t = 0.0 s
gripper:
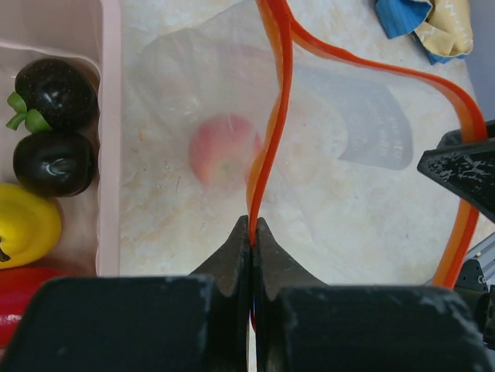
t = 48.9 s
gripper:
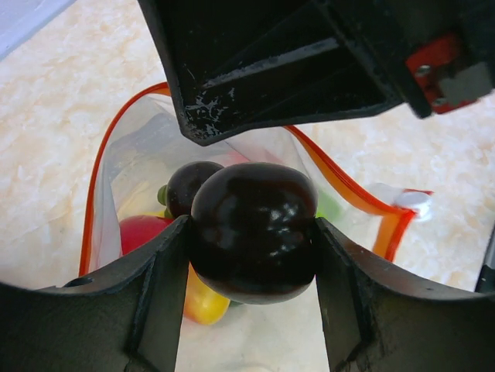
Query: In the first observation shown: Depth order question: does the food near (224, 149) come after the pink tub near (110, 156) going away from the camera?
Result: yes
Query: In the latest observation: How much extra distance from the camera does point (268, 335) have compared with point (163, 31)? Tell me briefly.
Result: Looks like 240 millimeters.
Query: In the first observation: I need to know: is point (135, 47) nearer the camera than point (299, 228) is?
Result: yes
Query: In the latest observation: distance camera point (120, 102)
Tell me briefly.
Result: 420 millimeters or so.
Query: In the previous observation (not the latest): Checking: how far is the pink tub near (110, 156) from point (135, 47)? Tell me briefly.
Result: 208 millimeters
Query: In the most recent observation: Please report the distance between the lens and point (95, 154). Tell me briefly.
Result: About 389 millimeters.
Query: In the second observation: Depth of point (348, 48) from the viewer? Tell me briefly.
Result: Roughly 63 millimeters.
